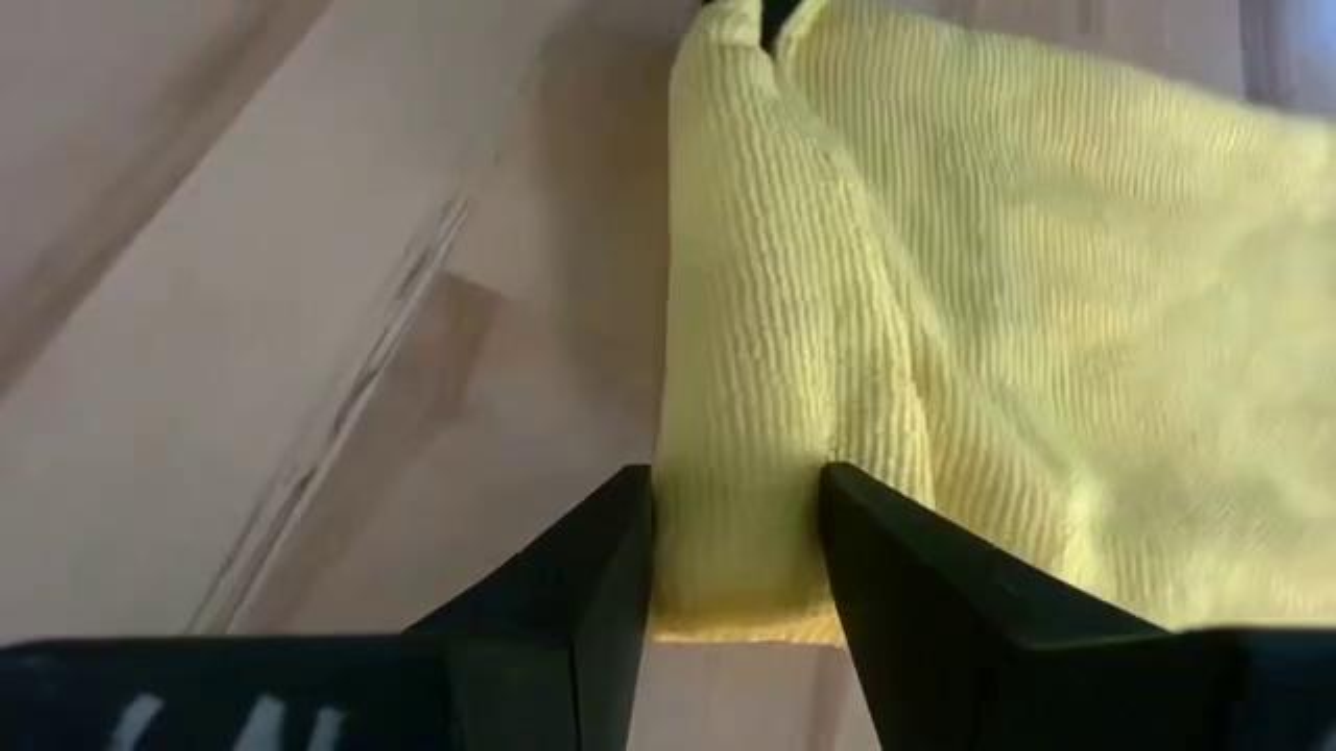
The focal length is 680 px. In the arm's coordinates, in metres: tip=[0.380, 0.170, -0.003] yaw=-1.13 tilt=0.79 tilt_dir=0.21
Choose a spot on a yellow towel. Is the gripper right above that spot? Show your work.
Yellow towel: at (1005, 291)
Where the gripper would land: (737, 493)
Gap right in the image ≈ 0.065 m
Gap up in the image ≈ 0.050 m
Image right, in the arm's axes = (cos(yaw), sin(yaw)) = (cos(-1.13), sin(-1.13)) = (0.427, -0.904)
Image up, in the arm's axes = (-sin(yaw), cos(yaw)) = (0.904, 0.427)
Move = gap right * image right + gap up * image up = 0.065 * (0.427, -0.904) + 0.050 * (0.904, 0.427) = (0.073, -0.037) m
Target = tip + move = (0.380, 0.170) + (0.073, -0.037) = (0.453, 0.133) m
Length of the move = sqrt(0.073^2 + (-0.037)^2) = 0.082 m
Lined up (within 0.02 m)? 0.082 >= 0.02, so no
